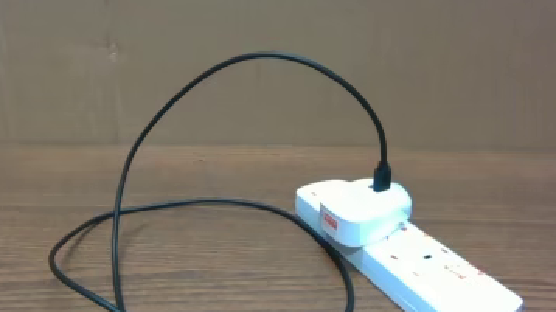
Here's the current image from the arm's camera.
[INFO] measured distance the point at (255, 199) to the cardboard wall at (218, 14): 219 millimetres
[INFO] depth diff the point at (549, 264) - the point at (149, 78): -168 millimetres
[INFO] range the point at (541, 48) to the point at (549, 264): 279 millimetres
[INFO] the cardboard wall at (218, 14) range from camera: 574 millimetres
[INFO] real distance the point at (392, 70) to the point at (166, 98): 269 millimetres
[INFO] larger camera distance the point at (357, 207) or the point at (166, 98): the point at (166, 98)
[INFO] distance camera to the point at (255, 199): 513 millimetres
